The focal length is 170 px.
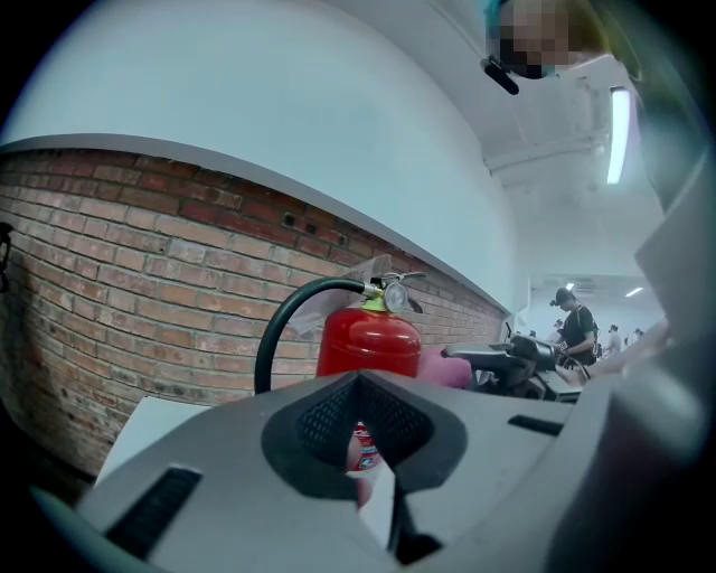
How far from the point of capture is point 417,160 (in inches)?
24.40

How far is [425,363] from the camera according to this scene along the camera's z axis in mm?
183

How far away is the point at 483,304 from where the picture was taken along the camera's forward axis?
154.7 centimetres

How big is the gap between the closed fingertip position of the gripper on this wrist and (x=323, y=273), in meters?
0.490

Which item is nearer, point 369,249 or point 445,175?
point 369,249

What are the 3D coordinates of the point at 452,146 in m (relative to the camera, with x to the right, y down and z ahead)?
(0.639, -0.935, 0.828)

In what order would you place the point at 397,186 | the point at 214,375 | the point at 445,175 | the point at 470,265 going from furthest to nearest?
the point at 470,265 → the point at 445,175 → the point at 397,186 → the point at 214,375

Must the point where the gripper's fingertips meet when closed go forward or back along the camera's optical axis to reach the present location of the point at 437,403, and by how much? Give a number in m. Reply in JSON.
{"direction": "back", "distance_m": 0.047}

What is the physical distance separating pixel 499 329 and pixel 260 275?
3135 mm

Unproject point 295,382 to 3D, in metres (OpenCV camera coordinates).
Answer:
(-0.208, 0.331, 0.526)

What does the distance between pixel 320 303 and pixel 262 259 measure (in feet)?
1.173

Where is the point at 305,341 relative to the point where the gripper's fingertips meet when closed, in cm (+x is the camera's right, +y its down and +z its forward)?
(-17.7, 13.2, 43.6)

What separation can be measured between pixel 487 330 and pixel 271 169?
2.384m

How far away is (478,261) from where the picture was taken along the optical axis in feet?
3.312

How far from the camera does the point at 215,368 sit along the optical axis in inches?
15.19

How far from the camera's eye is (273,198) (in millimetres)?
463

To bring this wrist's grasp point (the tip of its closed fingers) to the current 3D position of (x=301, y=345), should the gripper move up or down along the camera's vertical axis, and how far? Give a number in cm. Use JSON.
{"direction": "down", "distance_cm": 14.2}

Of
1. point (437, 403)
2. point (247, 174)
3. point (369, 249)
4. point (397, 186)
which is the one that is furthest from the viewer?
point (369, 249)

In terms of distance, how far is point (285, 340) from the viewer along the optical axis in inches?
20.04

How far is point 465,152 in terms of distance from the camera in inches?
37.69

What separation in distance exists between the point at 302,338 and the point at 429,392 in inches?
20.70

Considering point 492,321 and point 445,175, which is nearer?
point 445,175

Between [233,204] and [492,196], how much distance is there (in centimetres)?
206.3

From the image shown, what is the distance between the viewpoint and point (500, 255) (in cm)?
139.2

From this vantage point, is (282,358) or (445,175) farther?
(445,175)

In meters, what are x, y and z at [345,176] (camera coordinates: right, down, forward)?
(-0.031, -0.325, 0.439)

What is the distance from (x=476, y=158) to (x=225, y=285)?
1949 mm
